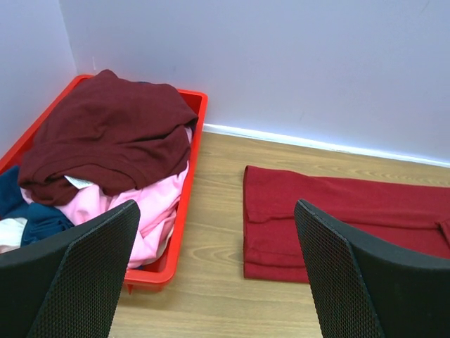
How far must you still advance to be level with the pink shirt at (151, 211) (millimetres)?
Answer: 136 mm
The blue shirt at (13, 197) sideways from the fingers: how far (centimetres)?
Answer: 30.0 cm to the left
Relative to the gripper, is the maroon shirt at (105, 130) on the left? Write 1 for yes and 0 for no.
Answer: 1
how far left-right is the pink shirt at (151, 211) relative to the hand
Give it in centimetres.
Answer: 10.5 cm to the left
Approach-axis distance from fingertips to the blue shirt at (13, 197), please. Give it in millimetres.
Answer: 142 mm
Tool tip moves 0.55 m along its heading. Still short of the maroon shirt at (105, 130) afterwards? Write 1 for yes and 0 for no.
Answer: 0
